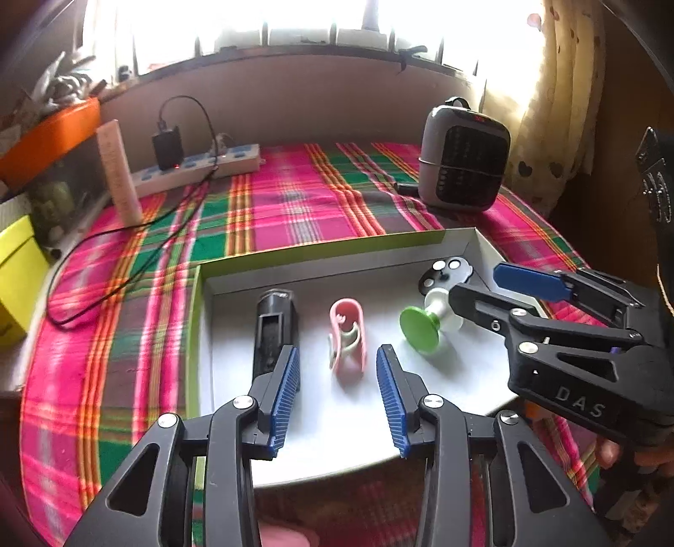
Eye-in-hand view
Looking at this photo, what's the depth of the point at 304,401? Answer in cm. Approximately 14.2 cm.
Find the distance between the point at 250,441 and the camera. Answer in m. Approximately 0.065 m.
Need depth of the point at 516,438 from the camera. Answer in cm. Approximately 5.1 cm.
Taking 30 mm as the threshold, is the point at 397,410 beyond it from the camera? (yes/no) Yes.
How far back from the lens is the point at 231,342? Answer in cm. Approximately 16.5 cm.
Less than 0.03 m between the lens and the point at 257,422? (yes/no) No.
